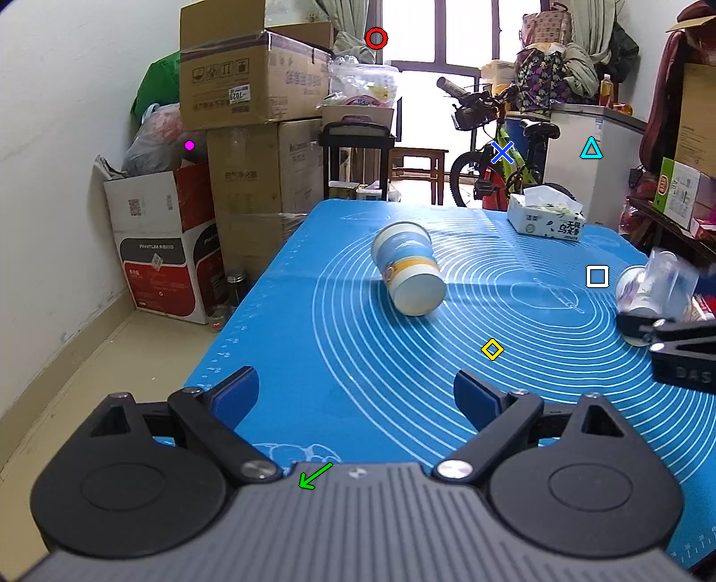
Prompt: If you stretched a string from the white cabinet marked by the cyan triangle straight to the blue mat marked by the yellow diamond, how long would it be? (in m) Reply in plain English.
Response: As the crow flies, the white cabinet marked by the cyan triangle to the blue mat marked by the yellow diamond is 1.420 metres.

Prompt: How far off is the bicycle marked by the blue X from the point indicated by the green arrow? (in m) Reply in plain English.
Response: The distance of the point indicated by the green arrow from the bicycle marked by the blue X is about 1.451 metres.

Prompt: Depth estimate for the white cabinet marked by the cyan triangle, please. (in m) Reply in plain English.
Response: In this image, the depth of the white cabinet marked by the cyan triangle is roughly 1.119 metres.

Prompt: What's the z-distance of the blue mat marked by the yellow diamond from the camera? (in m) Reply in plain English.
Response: The distance from the camera to the blue mat marked by the yellow diamond is 0.264 metres.

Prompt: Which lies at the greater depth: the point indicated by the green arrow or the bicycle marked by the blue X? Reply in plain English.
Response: Between the point indicated by the green arrow and the bicycle marked by the blue X, the greater distance from the camera belongs to the bicycle marked by the blue X.

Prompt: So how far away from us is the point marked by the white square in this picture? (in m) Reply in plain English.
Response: Measured from the camera, the point marked by the white square is 0.384 metres away.

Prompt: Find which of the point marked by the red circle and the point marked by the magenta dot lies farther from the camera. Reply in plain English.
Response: From the camera's viewpoint, the farther of the point marked by the red circle and the point marked by the magenta dot is the point marked by the red circle.

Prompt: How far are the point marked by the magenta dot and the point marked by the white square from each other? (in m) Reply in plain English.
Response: The point marked by the magenta dot and the point marked by the white square sit about 0.997 metres from each other.

